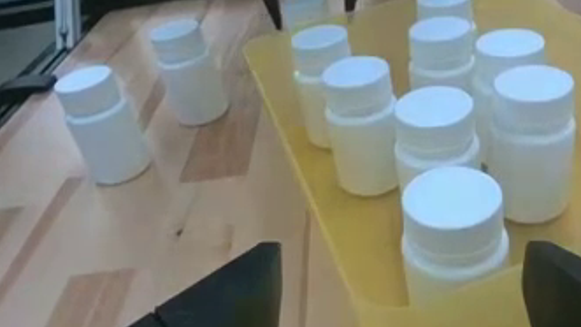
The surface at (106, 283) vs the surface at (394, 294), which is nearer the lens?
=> The surface at (394, 294) is the nearer one.
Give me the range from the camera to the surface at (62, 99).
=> 14.4 inches or so.
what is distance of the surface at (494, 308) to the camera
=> 7.2 inches, roughly.
